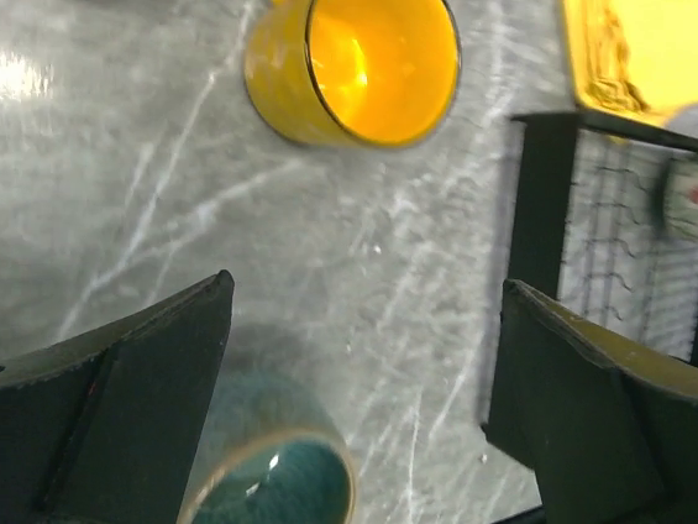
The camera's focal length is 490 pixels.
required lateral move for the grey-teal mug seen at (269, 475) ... left
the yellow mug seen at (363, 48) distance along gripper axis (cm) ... 18.3
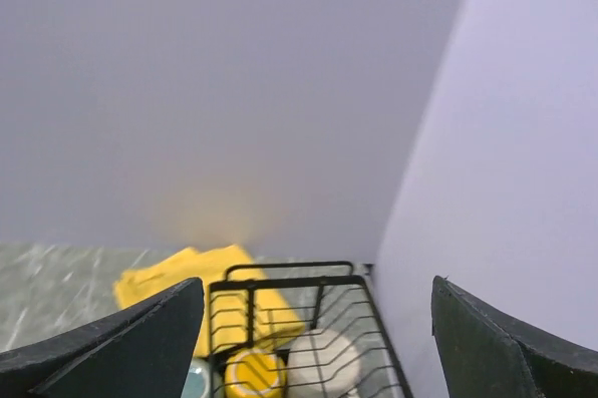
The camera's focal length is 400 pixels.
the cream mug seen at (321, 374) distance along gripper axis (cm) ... 11.8
